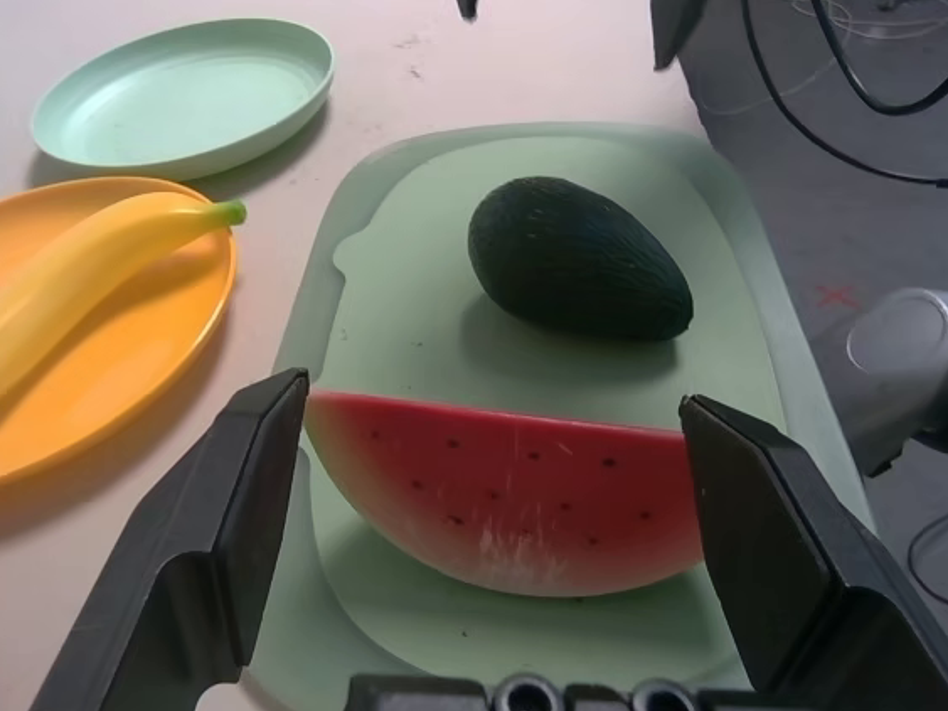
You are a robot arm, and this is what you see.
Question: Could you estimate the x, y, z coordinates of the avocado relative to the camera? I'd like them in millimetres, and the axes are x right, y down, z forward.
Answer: 41, -40, 225

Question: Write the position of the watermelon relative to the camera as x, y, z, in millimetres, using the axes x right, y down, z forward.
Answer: 19, 33, 166

